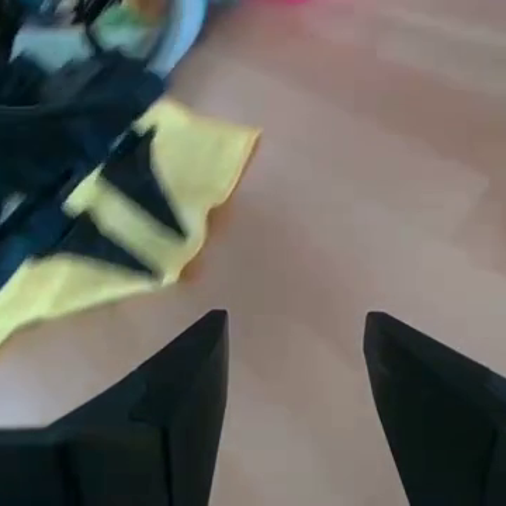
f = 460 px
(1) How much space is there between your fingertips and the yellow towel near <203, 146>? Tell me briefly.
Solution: From the fingertips, the distance to the yellow towel near <203, 146> comes to 324 mm.
